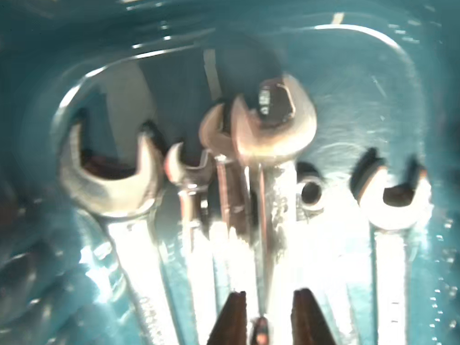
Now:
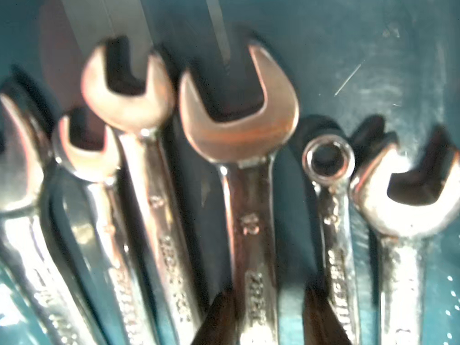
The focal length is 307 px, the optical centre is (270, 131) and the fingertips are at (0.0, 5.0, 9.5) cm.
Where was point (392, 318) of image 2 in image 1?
[386, 294]
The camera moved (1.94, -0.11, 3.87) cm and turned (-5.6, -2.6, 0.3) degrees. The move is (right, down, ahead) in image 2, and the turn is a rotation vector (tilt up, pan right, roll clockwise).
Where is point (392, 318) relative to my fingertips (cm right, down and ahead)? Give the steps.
Match in image 1: (386, 294)
Lens distortion: small
Corrected for the turn = (386, 294) rotated by (5.6, 2.6, -0.3) degrees = (397, 259)
Disparity in y = 259 - 318 = -59 px
Pixels from centre = 259 - 131 = 128 px
Depth = (focal length * move down - pixels from centre * move ahead) / disparity = (307 * (-0.11) - 128 * 3.87) / (-59) = (-33.77 - 495.36) / (-59) = -529.13 / (-59) = 9.0 cm
Right of the camera: about 3.6 cm
Down from the camera: about 5.1 cm
From the fingertips = (right, down, depth) - fingertips = (3.6, 5.1, 9.0) - (0.0, 5.0, 9.5) = (3.6, 0.1, -0.5) cm
Between the fingers? maybe
